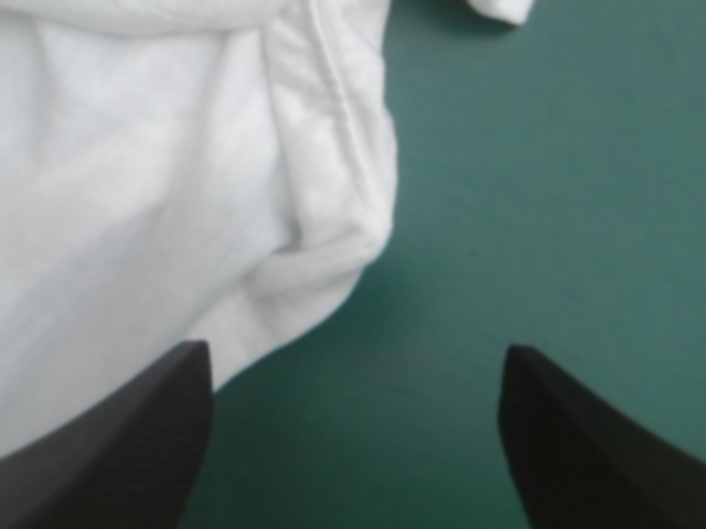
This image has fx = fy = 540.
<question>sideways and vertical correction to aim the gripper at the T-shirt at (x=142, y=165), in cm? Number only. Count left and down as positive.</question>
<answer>+6.6, -3.4</answer>
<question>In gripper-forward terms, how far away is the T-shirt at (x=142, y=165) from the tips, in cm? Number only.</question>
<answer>6.4</answer>
